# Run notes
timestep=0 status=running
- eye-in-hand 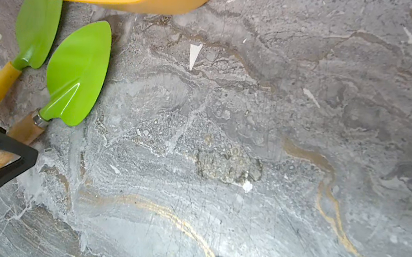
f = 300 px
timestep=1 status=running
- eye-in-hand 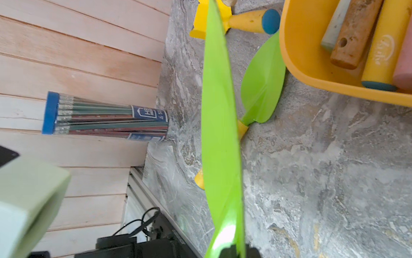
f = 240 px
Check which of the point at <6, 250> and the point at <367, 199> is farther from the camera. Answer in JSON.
{"answer": "point at <367, 199>"}

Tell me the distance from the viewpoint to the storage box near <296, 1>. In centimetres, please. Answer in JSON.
{"answer_cm": 18.9}

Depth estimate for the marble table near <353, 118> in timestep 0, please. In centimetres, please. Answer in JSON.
{"answer_cm": 18.8}

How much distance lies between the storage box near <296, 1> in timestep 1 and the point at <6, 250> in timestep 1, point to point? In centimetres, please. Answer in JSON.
{"answer_cm": 21.6}

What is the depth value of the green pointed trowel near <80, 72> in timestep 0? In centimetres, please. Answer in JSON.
{"answer_cm": 25.6}

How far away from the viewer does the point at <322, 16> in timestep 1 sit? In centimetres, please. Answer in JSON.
{"answer_cm": 20.0}

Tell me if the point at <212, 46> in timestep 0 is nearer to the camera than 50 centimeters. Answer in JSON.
{"answer": true}

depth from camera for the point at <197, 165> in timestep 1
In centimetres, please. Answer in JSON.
{"answer_cm": 41.4}

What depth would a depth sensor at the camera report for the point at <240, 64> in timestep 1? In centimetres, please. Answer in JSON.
{"answer_cm": 34.4}

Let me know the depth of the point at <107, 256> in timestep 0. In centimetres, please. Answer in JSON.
{"answer_cm": 25.8}

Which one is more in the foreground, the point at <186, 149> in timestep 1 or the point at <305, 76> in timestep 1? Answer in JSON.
{"answer": "point at <305, 76> in timestep 1"}

